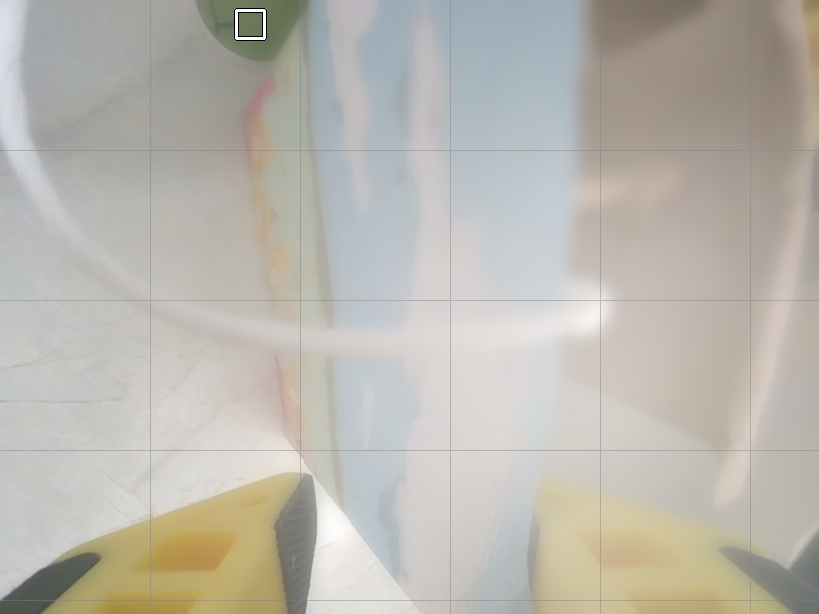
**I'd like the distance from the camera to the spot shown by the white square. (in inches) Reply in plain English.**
The spot shown by the white square has a depth from the camera of 10.8in.

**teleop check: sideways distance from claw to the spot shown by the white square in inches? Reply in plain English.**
Centering the tool tip on the spot shown by the white square calls for a sideways translation of 3.3in to the left.

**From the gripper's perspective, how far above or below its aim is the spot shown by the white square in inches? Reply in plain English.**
To bring the jaws onto the spot shown by the white square vertically in the wrist view, the gripper should travel 3.6in up.

